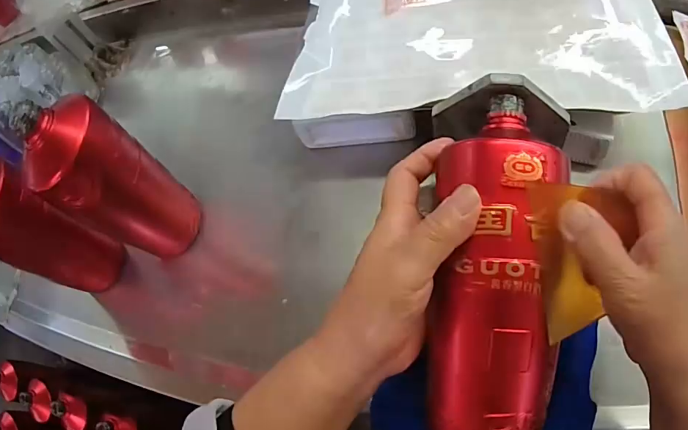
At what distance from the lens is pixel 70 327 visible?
0.450m

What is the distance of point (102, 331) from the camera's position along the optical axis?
17.58 inches

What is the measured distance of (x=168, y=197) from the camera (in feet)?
1.249

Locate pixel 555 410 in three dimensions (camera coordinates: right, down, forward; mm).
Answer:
(139, 133, 260)

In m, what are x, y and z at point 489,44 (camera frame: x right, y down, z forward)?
(0.123, -0.150, 0.360)

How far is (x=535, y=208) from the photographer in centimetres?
22.3

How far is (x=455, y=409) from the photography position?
237mm

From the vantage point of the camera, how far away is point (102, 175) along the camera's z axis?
29.9cm

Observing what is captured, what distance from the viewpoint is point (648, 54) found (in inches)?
12.02

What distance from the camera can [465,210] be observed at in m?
0.227

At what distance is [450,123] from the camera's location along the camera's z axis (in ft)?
1.031

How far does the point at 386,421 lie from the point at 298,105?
25.7cm

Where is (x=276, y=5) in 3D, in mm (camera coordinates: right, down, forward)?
(-94, -270, 540)
